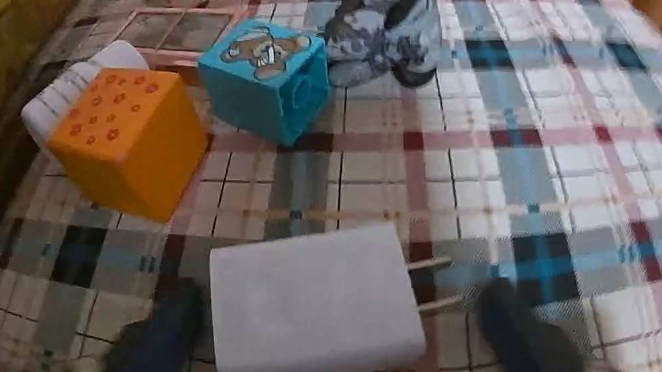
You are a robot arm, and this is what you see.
> If we want the white plug adapter at pixel <313, 306> and the pink-framed tile at pixel <182, 31> less likely to touch, which way should the pink-framed tile at pixel <182, 31> be nudged sideways in the picture, right or left?
left
> If the photo were rotated 360 degrees, which side would the orange block at pixel <128, 142> end up on, left or right?
left
> If the camera focused exactly on the pink-framed tile at pixel <182, 31>, would the white plug adapter at pixel <313, 306> be blurred because it lies behind the focus or in front of the focus?
in front of the focus
> To guide a person at the camera from the grey toy at pixel <390, 31> to the orange block at pixel <128, 142>, do I say go left or right?
left
> If a depth image from this camera shows near things brighter, would the grey toy at pixel <390, 31> appear brighter than the white plug adapter at pixel <313, 306>?
no
> Suppose the pink-framed tile at pixel <182, 31> stays put and the grey toy at pixel <390, 31> is blown away from it. Would the grey toy at pixel <390, 31> drift to the right in the photo?
yes
